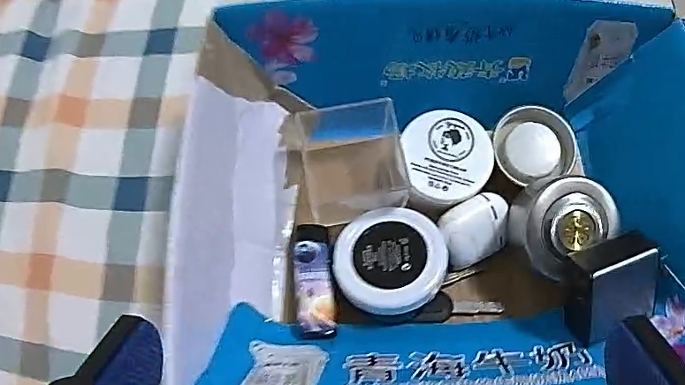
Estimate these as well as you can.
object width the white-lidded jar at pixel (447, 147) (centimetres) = 6.2
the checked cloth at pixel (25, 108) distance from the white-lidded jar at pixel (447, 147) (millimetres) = 383
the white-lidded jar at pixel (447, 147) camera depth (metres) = 0.377
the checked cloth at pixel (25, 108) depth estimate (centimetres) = 42.7
